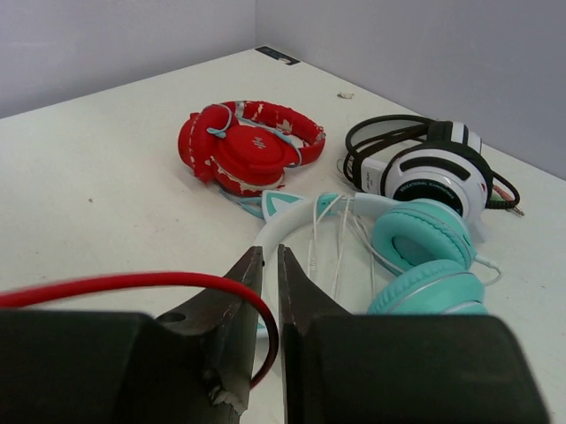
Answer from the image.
Camera-to-surface at column 501, row 47 range?

Approx. 456 millimeters

Estimate the distance between the camera and the surface at column 36, row 44.

Approx. 500 millimeters

From the camera's point of view, which is nearer: the surface at column 210, row 126 or the surface at column 470, row 43?

The surface at column 210, row 126

